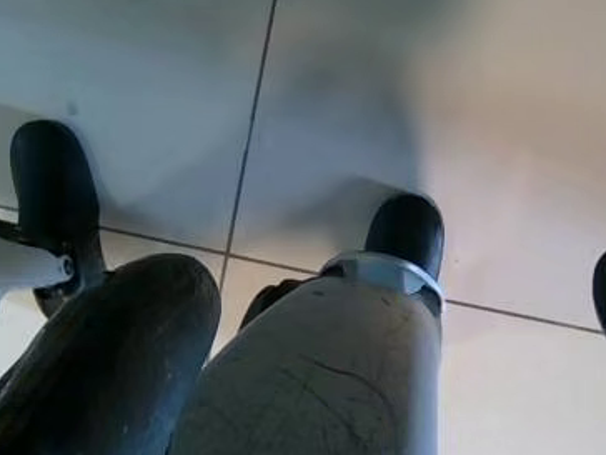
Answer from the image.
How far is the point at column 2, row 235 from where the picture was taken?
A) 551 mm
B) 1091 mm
A)
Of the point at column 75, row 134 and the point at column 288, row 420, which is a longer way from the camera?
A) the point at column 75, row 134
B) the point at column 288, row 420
A)
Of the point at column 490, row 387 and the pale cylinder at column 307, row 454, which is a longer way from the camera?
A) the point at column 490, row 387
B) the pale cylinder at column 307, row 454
A)
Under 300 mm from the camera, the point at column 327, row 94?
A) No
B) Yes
A)
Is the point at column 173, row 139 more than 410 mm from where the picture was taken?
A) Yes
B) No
A)
